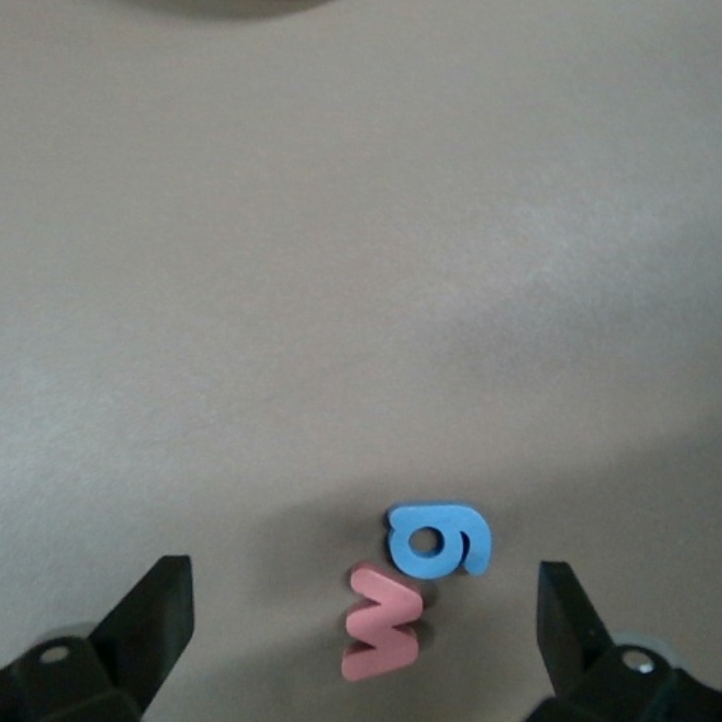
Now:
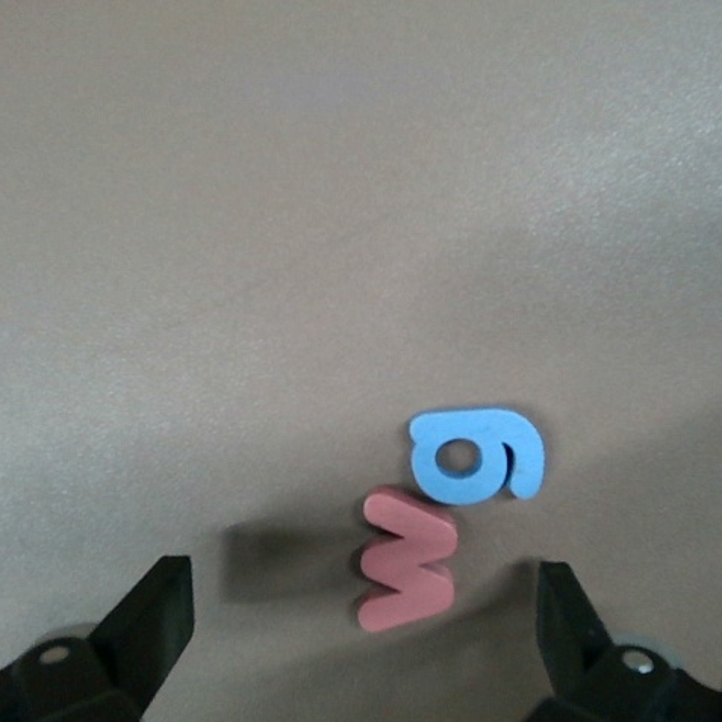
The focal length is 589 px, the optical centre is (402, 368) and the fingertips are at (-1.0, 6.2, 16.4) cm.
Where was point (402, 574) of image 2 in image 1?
[378, 633]
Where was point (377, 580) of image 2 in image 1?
[358, 638]
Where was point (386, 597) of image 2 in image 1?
[364, 652]
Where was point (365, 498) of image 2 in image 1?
[351, 571]
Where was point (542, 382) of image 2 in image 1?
[492, 479]
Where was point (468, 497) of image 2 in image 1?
[432, 573]
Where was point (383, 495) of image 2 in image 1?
[366, 569]
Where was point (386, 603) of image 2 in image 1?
[364, 657]
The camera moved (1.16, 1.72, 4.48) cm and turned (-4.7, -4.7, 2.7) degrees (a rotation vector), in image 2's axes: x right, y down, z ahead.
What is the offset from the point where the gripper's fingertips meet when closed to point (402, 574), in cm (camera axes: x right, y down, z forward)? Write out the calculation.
Match in image 1: (378, 633)
Lens distortion: small
Corrected for the turn = (378, 633) rotated by (4.7, 4.7, -2.7) degrees = (437, 577)
Parallax in x = 437 - 402 = 35 px
Pixels from centre = 437 - 402 = 35 px
Depth = (focal length * move right - pixels from centre * move ahead) / parallax = (589 * 1.16 - 35 * 4.48) / 35 = (683.24 - 156.8) / 35 = 526.44 / 35 = 15.0 cm
Right of the camera = (x - centre x) * depth / focal length = (402 - 402) * 15.0 / 589 = 0.0 cm
Down from the camera = (y - centre y) * depth / focal length = (574 - 368) * 15.0 / 589 = 5.2 cm
From the fingertips = (right, down, depth) - fingertips = (0.0, 5.2, 15.0) - (-1.0, 6.2, 16.4) = (1.0, -1.0, -1.4) cm
Would the fingertips close on that exact spot? maybe
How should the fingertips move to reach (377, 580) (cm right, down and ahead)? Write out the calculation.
Match in image 1: (358, 638)
Lens distortion: small
Corrected for the turn = (358, 638) rotated by (4.7, 4.7, -2.7) degrees = (418, 582)
Parallax in x = 418 - 377 = 41 px
Pixels from centre = 418 - 402 = 16 px
Depth = (focal length * move right - pixels from centre * move ahead) / parallax = (589 * 1.16 - 16 * 4.48) / 41 = (683.24 - 71.68) / 41 = 611.56 / 41 = 14.9 cm
Right of the camera = (x - centre x) * depth / focal length = (377 - 402) * 14.9 / 589 = -0.6 cm
Down from the camera = (y - centre y) * depth / focal length = (580 - 368) * 14.9 / 589 = 5.4 cm
From the fingertips = (right, down, depth) - fingertips = (-0.6, 5.4, 14.9) - (-1.0, 6.2, 16.4) = (0.4, -0.8, -1.5) cm
Would the fingertips close on that exact spot? yes
